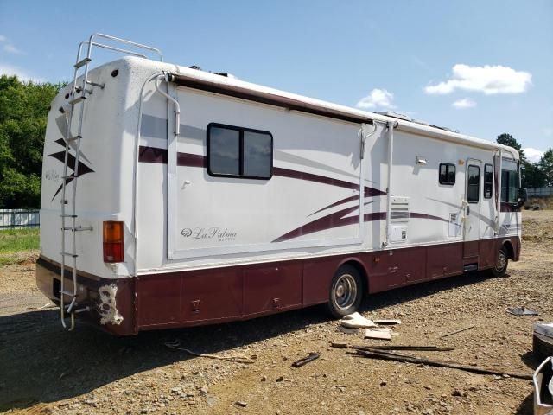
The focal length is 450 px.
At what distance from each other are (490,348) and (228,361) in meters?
3.01

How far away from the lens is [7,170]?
27.0 m

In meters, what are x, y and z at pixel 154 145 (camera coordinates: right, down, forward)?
(-1.18, -0.60, 4.35)

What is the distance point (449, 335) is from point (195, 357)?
10.5 feet

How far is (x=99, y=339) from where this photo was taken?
5.36 m

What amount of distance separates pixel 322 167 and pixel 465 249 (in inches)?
167

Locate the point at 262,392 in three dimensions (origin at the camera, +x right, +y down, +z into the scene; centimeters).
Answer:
(-13, 167, 405)

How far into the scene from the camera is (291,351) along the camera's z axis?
510cm

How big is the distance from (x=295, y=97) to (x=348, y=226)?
194 cm

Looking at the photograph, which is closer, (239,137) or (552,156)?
(239,137)

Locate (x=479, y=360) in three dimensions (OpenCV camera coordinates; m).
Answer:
(2.19, 1.64, 4.85)

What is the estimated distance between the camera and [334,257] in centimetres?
610

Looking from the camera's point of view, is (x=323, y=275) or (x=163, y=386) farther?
(x=323, y=275)

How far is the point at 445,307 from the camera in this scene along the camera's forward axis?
23.7 feet

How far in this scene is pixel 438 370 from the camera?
4547 millimetres

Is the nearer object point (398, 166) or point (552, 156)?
point (398, 166)

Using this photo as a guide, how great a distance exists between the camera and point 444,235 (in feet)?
26.5

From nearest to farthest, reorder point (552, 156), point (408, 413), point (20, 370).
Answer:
1. point (408, 413)
2. point (20, 370)
3. point (552, 156)

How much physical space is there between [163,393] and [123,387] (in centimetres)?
42

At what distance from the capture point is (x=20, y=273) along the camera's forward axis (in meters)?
9.93

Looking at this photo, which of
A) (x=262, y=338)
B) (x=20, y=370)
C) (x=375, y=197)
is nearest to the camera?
(x=20, y=370)

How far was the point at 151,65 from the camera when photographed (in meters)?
4.37

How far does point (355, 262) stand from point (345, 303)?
604 millimetres
